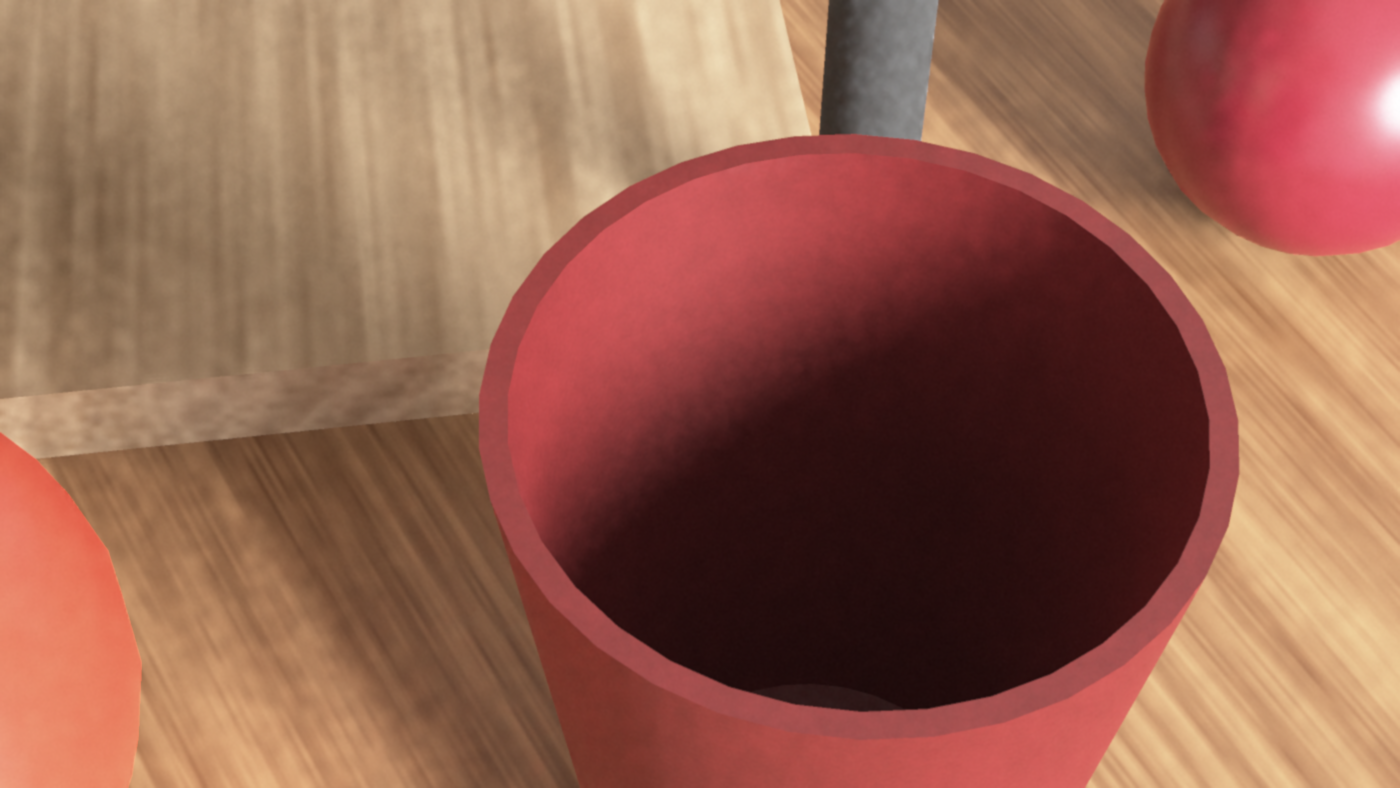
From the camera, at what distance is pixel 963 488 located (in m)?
0.299

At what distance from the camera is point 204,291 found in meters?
0.365

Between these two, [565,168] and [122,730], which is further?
[565,168]

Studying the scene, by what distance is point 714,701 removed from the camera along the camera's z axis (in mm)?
224

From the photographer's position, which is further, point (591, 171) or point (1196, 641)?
point (591, 171)

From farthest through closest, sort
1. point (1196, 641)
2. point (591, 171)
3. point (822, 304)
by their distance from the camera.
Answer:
point (591, 171), point (1196, 641), point (822, 304)

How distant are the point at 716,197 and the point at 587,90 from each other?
129 mm

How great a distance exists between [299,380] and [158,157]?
0.168 feet

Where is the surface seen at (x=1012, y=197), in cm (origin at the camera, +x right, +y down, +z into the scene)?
(3.5, -2.2, 26.6)

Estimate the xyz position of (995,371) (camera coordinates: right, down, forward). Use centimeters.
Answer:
(3.5, -0.3, 28.4)

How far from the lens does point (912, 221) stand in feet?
0.899

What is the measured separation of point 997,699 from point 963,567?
0.276ft

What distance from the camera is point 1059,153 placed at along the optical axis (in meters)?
0.406

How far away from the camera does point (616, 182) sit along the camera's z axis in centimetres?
38.0

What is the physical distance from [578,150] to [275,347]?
6.1 centimetres

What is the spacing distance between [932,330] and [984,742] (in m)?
0.071

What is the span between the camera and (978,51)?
422 mm

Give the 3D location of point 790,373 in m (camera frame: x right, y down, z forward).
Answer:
(0.011, -0.003, 0.292)

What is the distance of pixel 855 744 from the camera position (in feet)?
0.730

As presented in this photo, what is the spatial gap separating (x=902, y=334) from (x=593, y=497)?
42mm

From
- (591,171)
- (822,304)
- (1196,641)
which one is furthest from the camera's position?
(591,171)

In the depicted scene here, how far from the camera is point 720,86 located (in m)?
0.394
